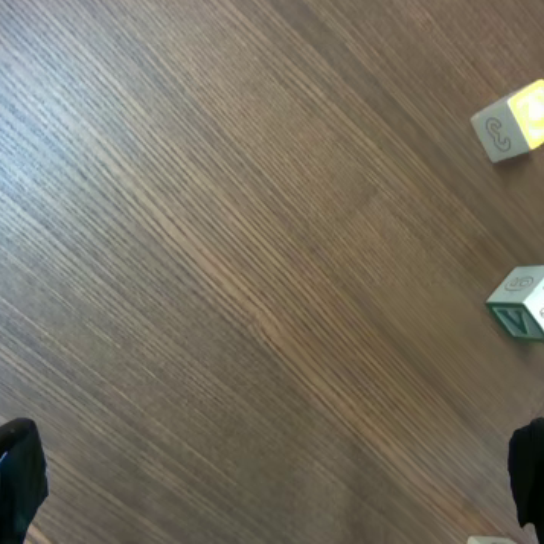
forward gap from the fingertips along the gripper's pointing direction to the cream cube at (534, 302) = 153mm
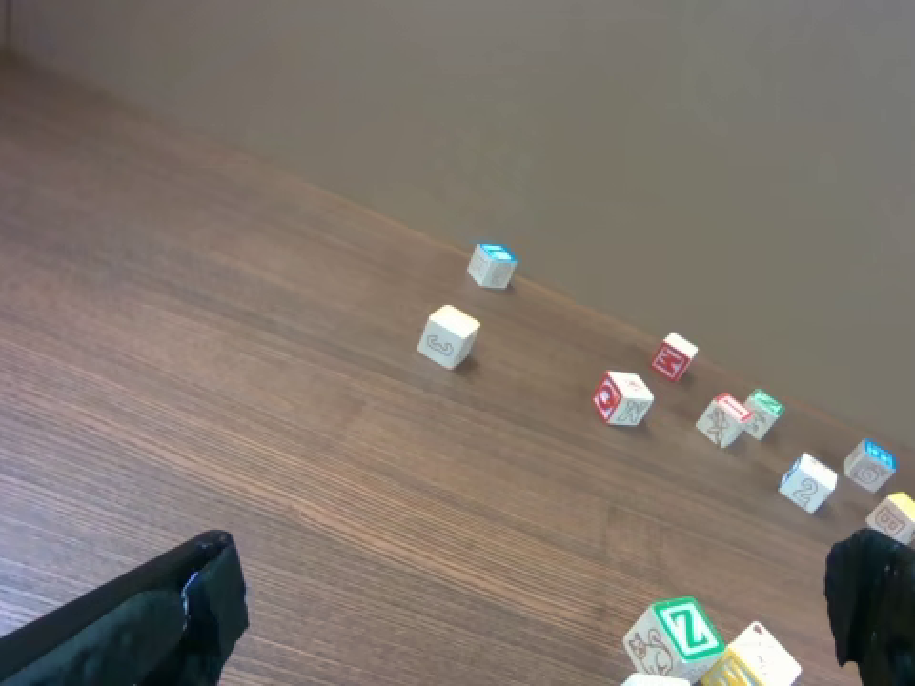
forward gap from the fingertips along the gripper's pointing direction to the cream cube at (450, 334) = 319mm
